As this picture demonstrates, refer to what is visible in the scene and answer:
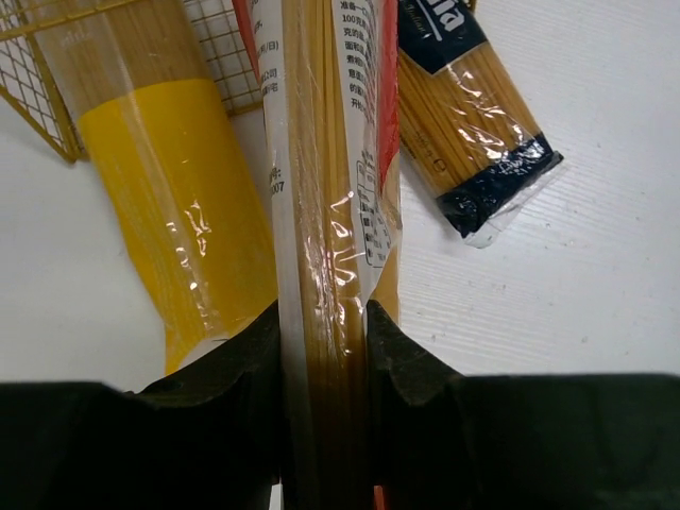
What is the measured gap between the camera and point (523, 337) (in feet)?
0.905

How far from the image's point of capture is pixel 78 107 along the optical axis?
218 millimetres

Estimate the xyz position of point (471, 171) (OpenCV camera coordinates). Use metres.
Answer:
(0.074, -0.052, 0.239)

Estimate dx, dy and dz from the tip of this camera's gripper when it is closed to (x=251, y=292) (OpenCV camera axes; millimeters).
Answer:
(-45, 1, 81)

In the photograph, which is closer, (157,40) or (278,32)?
(278,32)

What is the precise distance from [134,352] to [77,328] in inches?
1.48

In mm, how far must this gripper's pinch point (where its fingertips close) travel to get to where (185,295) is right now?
106

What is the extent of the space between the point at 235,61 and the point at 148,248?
5.04 inches

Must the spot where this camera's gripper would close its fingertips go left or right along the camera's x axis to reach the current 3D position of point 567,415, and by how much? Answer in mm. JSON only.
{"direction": "right", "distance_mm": 23}

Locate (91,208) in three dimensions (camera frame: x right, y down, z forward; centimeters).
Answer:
(-15.5, -3.2, 25.4)

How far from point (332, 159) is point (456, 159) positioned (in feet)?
0.501

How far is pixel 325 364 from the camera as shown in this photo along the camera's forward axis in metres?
0.102

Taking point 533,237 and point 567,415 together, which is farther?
point 533,237

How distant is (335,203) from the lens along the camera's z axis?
10.6cm

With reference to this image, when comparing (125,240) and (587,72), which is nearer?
(125,240)

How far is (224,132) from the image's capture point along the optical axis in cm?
23.0

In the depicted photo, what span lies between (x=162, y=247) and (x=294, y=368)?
5.82 inches

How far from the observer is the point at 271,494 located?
0.320ft

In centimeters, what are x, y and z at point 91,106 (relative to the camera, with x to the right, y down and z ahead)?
(-13.1, -8.0, 21.4)

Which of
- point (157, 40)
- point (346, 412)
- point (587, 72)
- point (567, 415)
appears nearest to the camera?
point (567, 415)

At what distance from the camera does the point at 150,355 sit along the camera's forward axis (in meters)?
0.259

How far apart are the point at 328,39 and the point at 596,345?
272mm

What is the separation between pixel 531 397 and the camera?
33mm

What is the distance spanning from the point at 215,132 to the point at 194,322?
0.104 meters

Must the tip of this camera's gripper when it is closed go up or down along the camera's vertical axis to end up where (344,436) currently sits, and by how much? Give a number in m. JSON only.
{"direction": "down", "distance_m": 0.026}

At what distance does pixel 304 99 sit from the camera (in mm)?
107

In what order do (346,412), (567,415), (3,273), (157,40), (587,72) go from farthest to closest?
(587,72) → (3,273) → (157,40) → (346,412) → (567,415)
